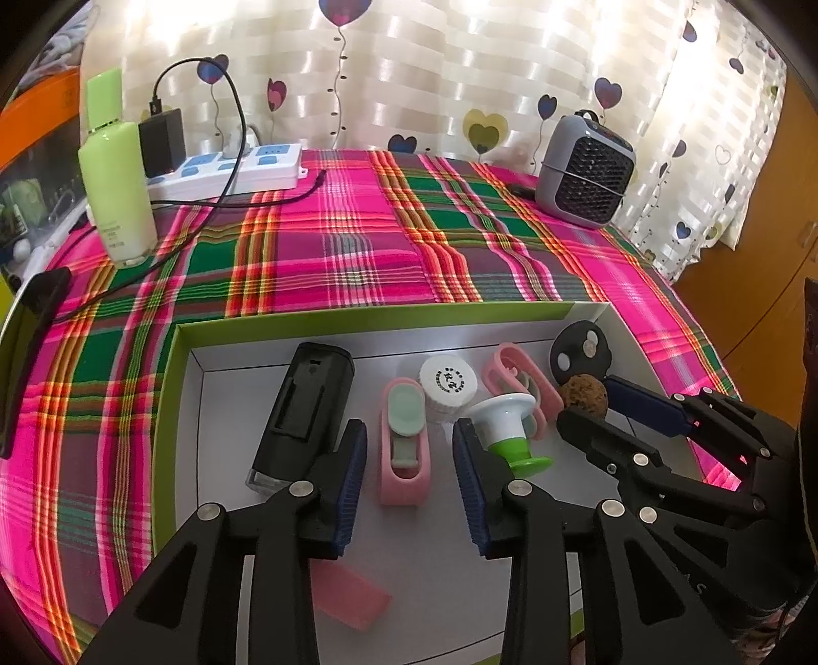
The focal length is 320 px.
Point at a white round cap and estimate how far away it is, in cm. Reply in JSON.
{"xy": [447, 377], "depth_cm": 13.3}
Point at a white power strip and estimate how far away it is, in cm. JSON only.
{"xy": [271, 167], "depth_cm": 23.0}
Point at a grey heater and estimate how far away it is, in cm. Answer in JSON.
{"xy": [586, 172], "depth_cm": 26.8}
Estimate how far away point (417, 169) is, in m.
0.330
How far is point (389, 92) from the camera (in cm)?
30.7
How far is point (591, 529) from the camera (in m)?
0.061
